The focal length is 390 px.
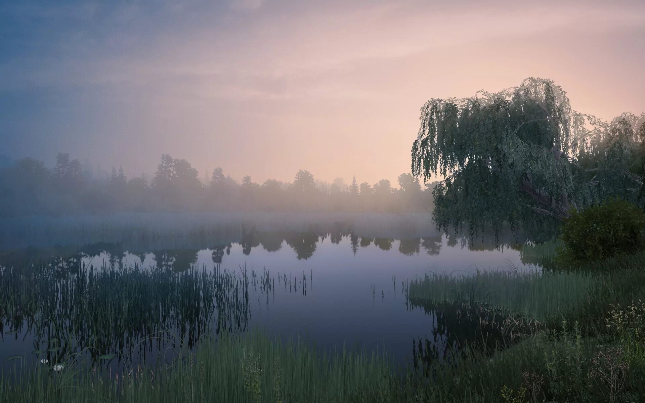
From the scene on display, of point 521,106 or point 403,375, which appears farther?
point 521,106

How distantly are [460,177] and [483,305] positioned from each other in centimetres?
553

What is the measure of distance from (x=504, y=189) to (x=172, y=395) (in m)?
14.8

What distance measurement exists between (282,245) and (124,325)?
2745 centimetres

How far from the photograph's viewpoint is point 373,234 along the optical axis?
165ft

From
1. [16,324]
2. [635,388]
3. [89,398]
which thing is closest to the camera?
[635,388]

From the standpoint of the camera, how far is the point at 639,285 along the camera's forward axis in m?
10.0

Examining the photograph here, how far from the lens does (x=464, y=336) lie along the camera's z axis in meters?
12.3

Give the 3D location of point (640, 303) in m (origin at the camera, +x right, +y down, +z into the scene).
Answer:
(6.37, 2.04, 7.84)

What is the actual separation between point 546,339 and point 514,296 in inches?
284

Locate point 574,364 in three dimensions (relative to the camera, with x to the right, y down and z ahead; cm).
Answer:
(334, 216, 518)

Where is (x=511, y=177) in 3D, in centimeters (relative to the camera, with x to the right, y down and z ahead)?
(779, -100, 1608)

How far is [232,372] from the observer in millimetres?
6855

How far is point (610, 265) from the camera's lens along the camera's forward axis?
14555 mm

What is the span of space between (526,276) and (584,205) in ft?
19.3

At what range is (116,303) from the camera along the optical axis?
39.9 feet

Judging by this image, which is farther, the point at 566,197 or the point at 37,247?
the point at 37,247

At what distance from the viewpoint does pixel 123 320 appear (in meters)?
11.5

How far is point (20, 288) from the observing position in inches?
583

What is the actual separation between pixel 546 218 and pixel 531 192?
6.22ft

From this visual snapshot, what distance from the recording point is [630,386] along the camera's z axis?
4723 millimetres

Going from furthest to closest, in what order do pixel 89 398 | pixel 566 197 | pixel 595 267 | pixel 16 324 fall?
pixel 566 197
pixel 595 267
pixel 16 324
pixel 89 398

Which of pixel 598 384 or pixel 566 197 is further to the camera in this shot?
pixel 566 197
